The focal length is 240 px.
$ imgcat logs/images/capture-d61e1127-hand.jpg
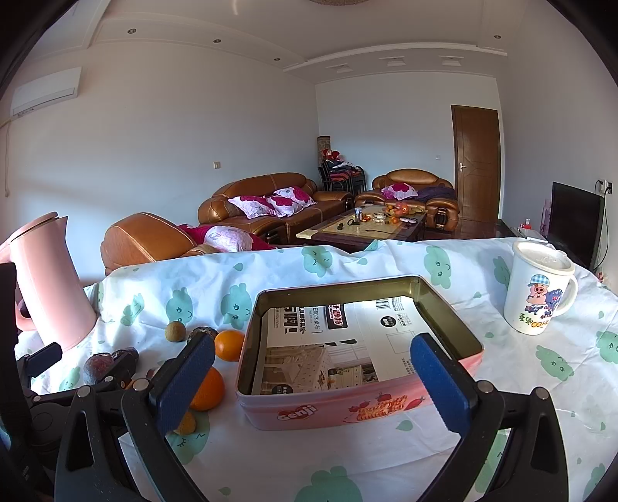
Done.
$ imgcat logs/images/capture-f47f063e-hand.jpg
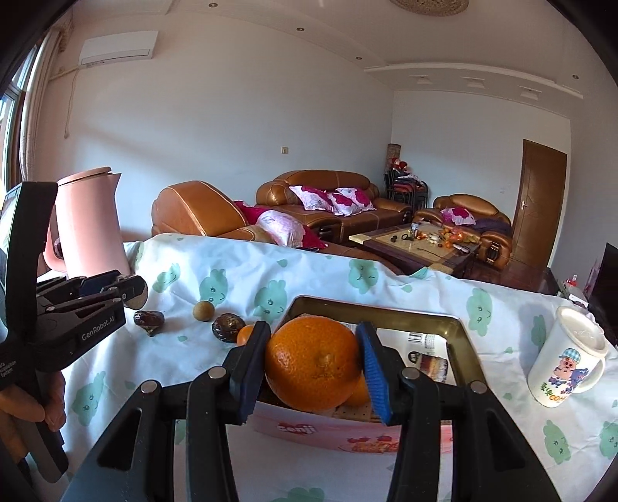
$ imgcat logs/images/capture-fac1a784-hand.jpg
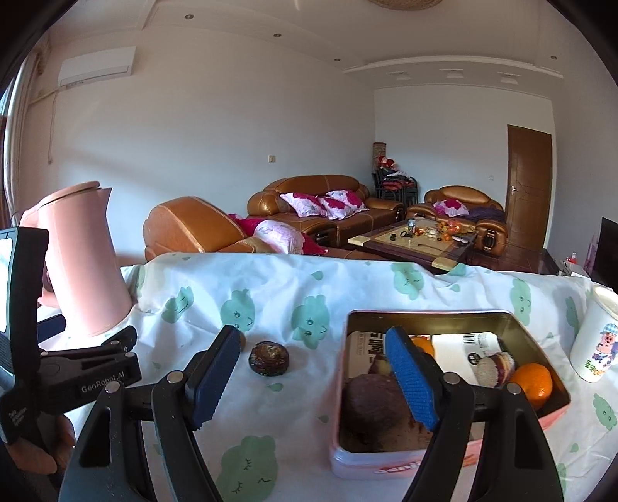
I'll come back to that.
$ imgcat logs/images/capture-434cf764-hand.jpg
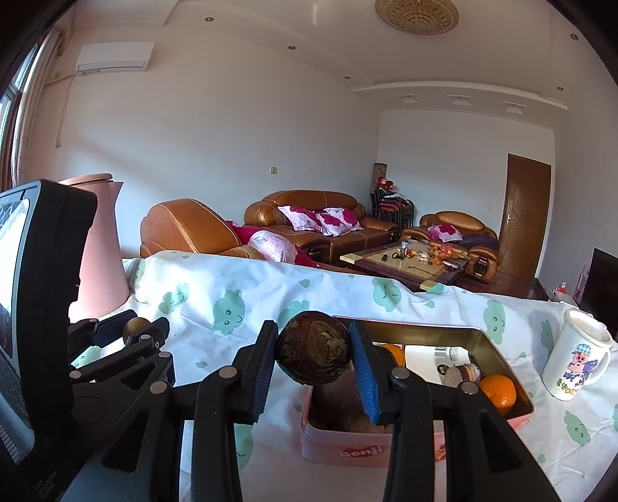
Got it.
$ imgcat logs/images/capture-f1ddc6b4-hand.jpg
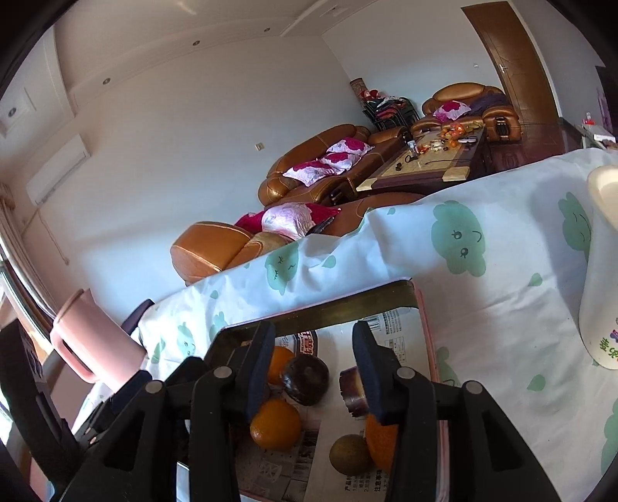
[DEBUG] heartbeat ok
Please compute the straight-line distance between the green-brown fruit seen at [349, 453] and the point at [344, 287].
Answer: 0.13 m
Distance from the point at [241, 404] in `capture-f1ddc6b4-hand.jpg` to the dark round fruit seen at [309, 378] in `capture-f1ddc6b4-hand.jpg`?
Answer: Looks like 0.10 m.
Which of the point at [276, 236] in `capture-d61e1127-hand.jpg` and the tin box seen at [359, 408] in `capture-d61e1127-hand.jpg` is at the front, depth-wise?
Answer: The tin box seen at [359, 408] in `capture-d61e1127-hand.jpg` is in front.
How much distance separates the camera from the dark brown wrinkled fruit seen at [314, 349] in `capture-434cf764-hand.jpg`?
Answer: The depth is 0.11 m.
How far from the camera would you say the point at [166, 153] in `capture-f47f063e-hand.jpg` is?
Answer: About 1.78 m from the camera.
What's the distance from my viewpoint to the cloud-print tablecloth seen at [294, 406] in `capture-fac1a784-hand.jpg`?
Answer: It's about 0.18 m away.
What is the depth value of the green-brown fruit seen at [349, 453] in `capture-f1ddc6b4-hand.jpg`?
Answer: That's 0.10 m.
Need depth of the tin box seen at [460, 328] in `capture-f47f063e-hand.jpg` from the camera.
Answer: 0.23 m, roughly.
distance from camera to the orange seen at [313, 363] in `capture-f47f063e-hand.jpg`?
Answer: Somewhere near 0.10 m.
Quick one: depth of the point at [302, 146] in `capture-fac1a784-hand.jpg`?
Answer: Roughly 2.99 m from the viewpoint.
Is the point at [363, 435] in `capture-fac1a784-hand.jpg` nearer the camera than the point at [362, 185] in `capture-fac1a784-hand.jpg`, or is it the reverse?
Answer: The point at [363, 435] in `capture-fac1a784-hand.jpg` is closer to the camera.
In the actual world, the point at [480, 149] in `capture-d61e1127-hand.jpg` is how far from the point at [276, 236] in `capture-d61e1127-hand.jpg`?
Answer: The distance is about 3.81 m.
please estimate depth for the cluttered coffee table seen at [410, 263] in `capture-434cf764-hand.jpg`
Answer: Looks like 1.72 m.
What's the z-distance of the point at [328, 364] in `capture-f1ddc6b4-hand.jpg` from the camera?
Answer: It's about 0.19 m away.
